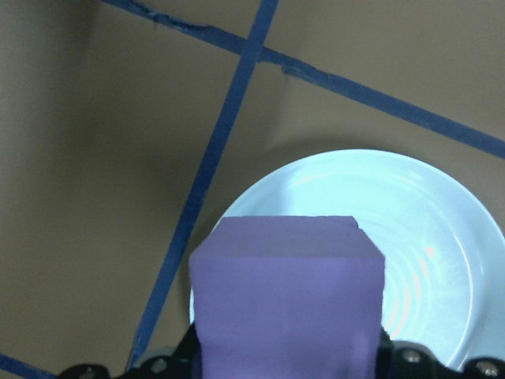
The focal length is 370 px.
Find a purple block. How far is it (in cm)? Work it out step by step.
Location: (288, 287)
Edges: (194, 297), (381, 297)
Apparent size = 381 − 194 = 187 px
True size ≈ 6.0 cm
Distance from the camera = focal length × true size ÷ apparent size = 370 × 6.0 ÷ 187 = 11.9 cm
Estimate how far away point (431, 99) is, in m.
0.232
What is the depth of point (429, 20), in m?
0.228
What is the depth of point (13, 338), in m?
0.243
